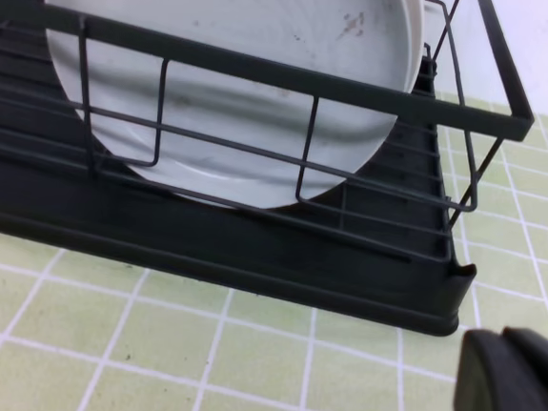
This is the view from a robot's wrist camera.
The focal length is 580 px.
nearer to lens (the spot at pixel 354,297 / the spot at pixel 24,47): the spot at pixel 354,297
the shelf at 254,251 depth (from camera): 33 centimeters
the spot at pixel 310,386 z distance from camera: 28 centimeters
closer one (the spot at pixel 290,63, the spot at pixel 253,63): the spot at pixel 253,63
camera range to the spot at pixel 239,174: 35 centimeters
sensor-to-spot at pixel 238,182 distance: 35 centimeters
the shelf at 254,251 distance from the spot at pixel 238,182: 5 centimeters
